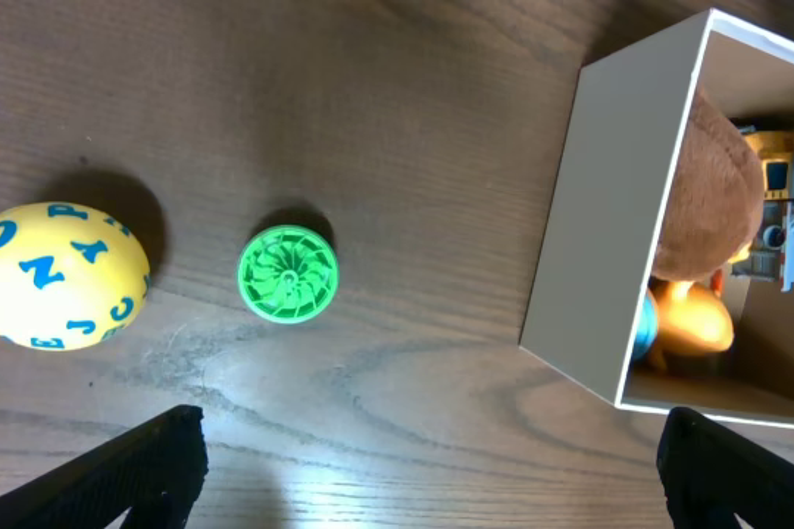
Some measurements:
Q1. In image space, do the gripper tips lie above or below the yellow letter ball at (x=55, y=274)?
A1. Below.

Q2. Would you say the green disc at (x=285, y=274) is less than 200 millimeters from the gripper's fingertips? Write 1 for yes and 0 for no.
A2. 1

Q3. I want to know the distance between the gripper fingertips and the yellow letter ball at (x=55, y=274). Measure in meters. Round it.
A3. Approximately 0.17 meters.

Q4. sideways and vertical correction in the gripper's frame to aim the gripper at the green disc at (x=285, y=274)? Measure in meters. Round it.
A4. 0.07 meters to the left and 0.04 meters down.

